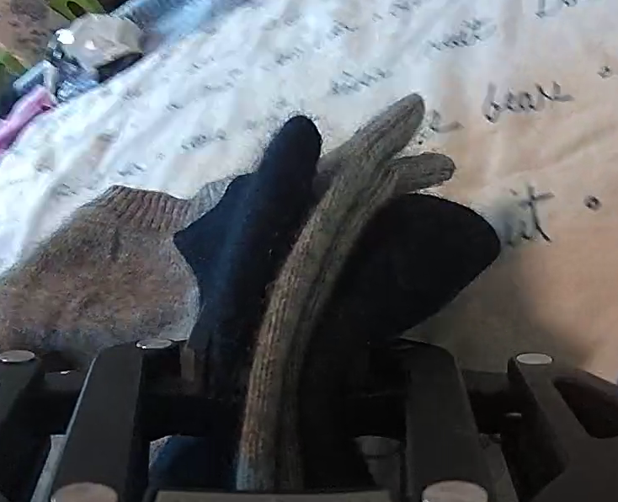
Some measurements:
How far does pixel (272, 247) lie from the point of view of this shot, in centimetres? Pixel (272, 247) lies at roughly 11.3 cm from the camera.
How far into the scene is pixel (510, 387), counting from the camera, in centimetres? Relative to the camera, pixel (510, 387) sits at a depth of 9.0 cm.
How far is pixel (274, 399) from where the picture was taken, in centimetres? Pixel (274, 399) lies at roughly 9.9 cm from the camera.
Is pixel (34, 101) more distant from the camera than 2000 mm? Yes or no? No.
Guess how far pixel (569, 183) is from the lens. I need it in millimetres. The camera is separated from pixel (569, 183) by 198 mm.
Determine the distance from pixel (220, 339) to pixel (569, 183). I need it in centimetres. A straight line from pixel (220, 339) to pixel (569, 183) would be 14.3 cm long.
